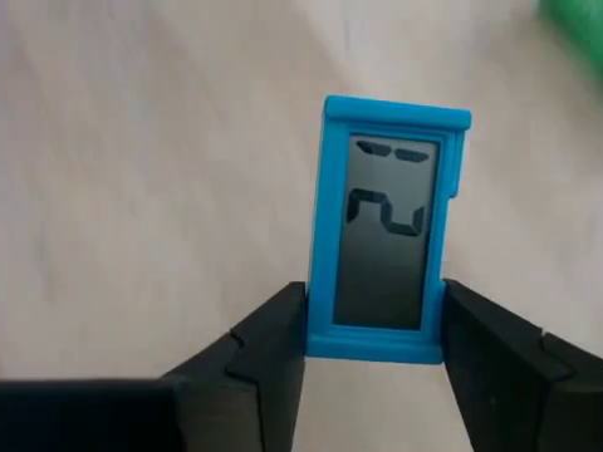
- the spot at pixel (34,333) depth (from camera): 141 millimetres
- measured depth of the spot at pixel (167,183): 172 millimetres
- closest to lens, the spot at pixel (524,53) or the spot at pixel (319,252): the spot at pixel (319,252)
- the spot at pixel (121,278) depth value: 154 millimetres
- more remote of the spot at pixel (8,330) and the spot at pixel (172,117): the spot at pixel (172,117)
